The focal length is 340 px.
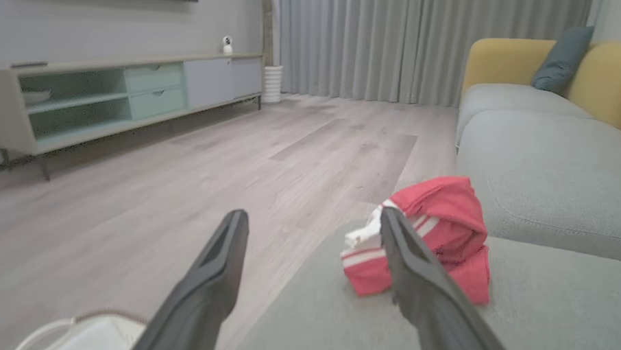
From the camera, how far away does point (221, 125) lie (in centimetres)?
259.4

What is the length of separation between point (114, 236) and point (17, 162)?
110.5cm

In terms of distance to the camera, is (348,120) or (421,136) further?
(348,120)

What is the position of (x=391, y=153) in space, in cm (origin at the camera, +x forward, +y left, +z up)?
(204.8, -49.3, 13.0)

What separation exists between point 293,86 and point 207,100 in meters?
1.878

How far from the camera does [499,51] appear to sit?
97.63 inches

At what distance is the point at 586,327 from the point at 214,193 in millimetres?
1347

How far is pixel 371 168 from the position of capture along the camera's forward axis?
1788 millimetres

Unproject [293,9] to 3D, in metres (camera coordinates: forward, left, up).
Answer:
(3.894, 0.197, 1.893)

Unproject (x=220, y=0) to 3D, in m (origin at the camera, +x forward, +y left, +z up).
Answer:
(2.968, 0.785, 1.524)

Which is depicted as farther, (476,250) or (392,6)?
(392,6)

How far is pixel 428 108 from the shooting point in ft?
11.551

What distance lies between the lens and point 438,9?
334.8cm

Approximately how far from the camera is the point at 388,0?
3.484m

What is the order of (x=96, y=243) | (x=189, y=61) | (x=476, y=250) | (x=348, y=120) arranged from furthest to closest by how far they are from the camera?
1. (x=348, y=120)
2. (x=189, y=61)
3. (x=96, y=243)
4. (x=476, y=250)

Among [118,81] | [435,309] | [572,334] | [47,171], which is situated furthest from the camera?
[118,81]

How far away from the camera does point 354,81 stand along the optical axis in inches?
153.16

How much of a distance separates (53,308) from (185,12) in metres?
2.428

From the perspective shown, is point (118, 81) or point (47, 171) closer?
point (47, 171)

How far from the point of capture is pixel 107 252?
1.048 m

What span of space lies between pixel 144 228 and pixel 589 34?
254.8 centimetres

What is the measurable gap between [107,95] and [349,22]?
106.28 inches

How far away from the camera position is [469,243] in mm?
360
